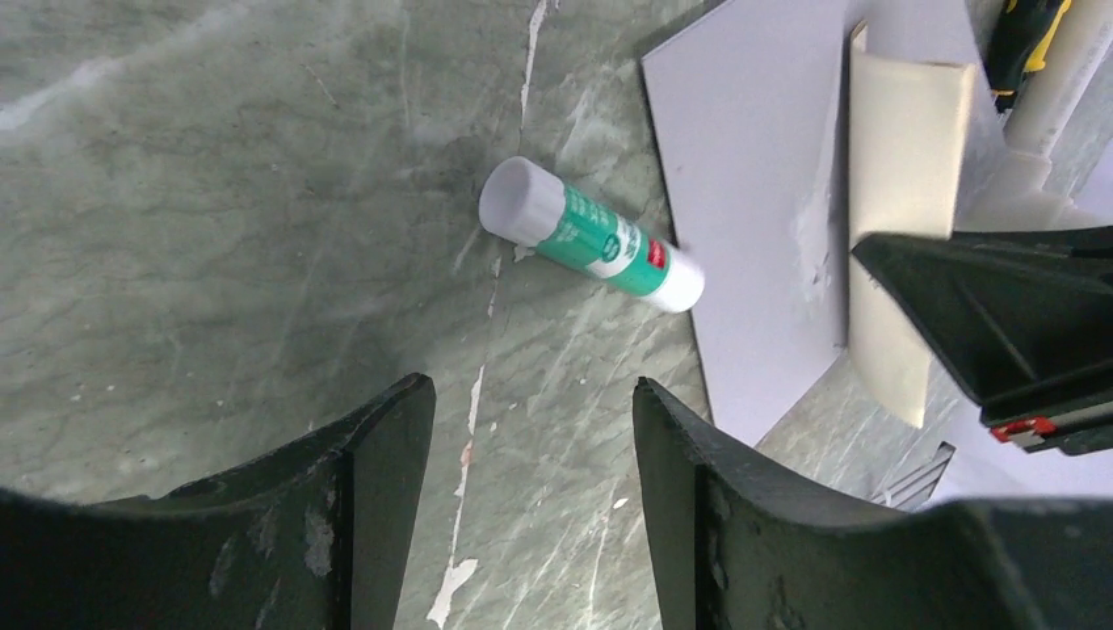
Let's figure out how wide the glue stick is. ~0.7 inches
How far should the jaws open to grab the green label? ~0.7 inches
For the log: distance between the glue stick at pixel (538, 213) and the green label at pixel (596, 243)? ~0.8 inches
